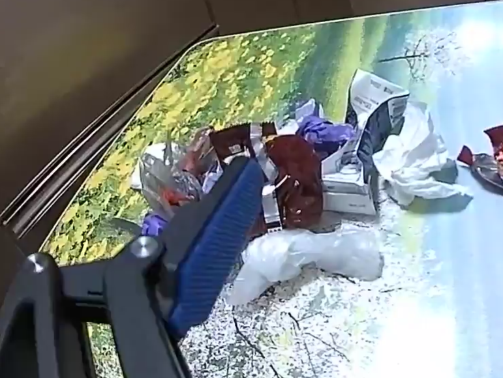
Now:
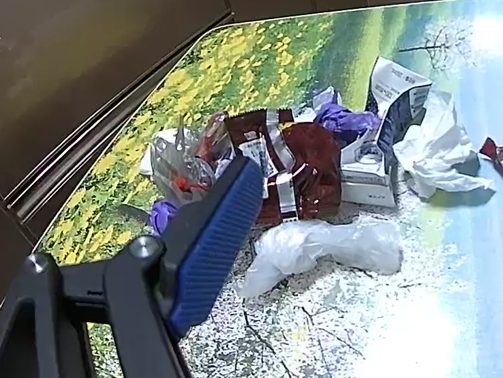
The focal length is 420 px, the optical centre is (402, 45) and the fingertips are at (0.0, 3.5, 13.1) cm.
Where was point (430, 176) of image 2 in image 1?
[408, 184]
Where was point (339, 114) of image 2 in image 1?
[319, 127]
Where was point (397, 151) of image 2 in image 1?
[377, 161]
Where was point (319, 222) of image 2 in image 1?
[302, 231]
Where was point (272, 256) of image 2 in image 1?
[259, 265]
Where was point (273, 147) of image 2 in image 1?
[257, 160]
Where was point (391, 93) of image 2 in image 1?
[370, 104]
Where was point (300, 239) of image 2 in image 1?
[284, 248]
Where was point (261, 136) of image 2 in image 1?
[245, 149]
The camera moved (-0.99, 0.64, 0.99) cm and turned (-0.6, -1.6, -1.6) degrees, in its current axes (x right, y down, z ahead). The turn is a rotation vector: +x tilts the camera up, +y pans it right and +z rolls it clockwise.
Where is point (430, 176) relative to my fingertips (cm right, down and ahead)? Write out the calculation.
Same point in image 1: (408, 184)
Lens distortion: too large to triangulate
Depth ~ 28.0 cm
Right of the camera ~ 1.9 cm
Down from the camera ~ 9.0 cm
From the fingertips = (right, down, depth) - fingertips = (1.9, 9.0, 28.0) - (0.0, 3.5, 13.1) = (1.9, 5.5, 14.9) cm
Is that point where the fingertips would close? no
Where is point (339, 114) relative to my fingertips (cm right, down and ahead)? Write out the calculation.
Same point in image 1: (319, 127)
Lens distortion: small
Corrected for the turn = (319, 127) rotated by (0.6, 1.6, 1.6) degrees = (329, 120)
Disparity in x = 329 - 339 = -10 px
Pixels from centre = 329 - 402 = -73 px
Depth = (focal length * move right - pixels from centre * move ahead) / disparity = (420 * (-0.99) - (-73) * 0.99) / (-10) = (-415.8 - (-72.27)) / (-10) = -343.53 / (-10) = 34.4 cm
Right of the camera ~ -5.3 cm
Down from the camera ~ 5.8 cm
From the fingertips = (right, down, depth) - fingertips = (-5.3, 5.8, 34.4) - (0.0, 3.5, 13.1) = (-5.3, 2.3, 21.3) cm
Is that point where the fingertips would close? no
